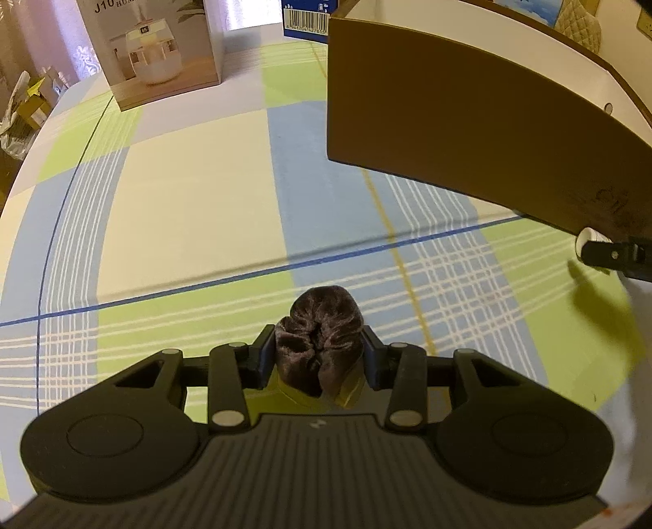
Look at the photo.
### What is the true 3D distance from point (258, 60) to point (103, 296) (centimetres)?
Roughly 32.7 cm.

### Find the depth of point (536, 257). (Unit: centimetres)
Roughly 19.6 cm.

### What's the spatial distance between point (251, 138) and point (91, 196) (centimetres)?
Roughly 16.3 cm.

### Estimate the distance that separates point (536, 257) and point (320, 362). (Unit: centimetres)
Roughly 19.1 cm.

